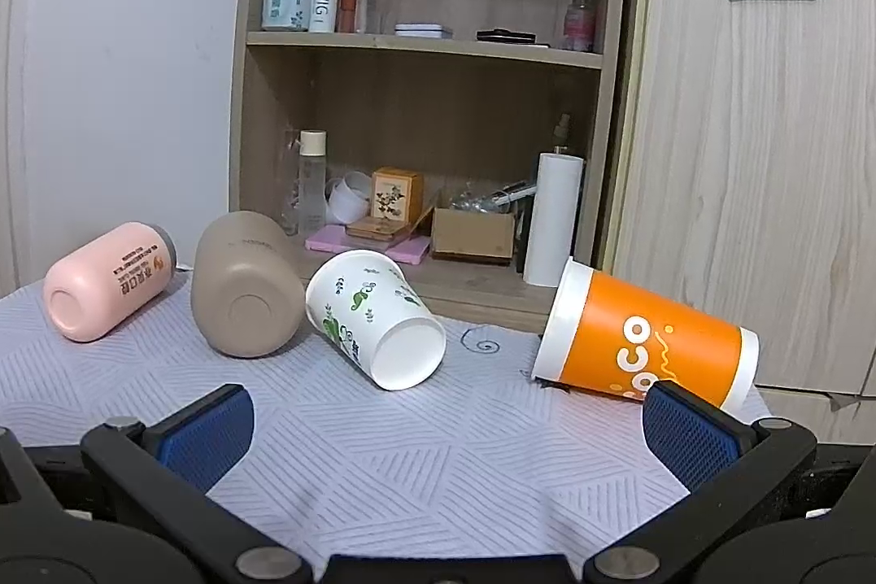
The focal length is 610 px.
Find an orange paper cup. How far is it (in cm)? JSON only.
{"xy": [613, 339], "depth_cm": 34.3}
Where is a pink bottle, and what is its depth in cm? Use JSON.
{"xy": [93, 288], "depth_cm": 34.5}
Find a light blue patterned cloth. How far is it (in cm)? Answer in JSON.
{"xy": [482, 460], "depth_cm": 30.2}
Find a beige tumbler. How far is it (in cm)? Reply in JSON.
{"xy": [247, 291], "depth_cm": 35.5}
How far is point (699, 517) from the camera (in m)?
0.063
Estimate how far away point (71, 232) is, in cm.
126.4
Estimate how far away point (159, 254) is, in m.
0.417
